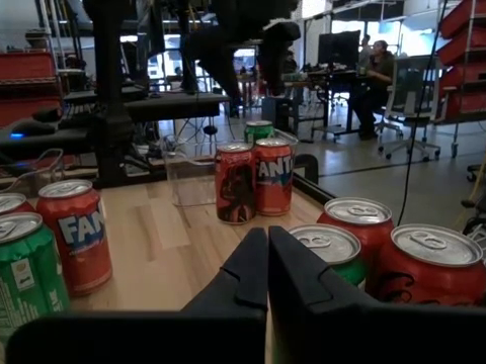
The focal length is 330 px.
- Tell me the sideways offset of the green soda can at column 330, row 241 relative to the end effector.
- Right 6.3 cm.
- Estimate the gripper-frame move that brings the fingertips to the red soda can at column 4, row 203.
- Left 23.1 cm / down 7.5 cm / forward 20.0 cm.
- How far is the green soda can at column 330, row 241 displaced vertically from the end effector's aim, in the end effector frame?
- Down 6.4 cm.
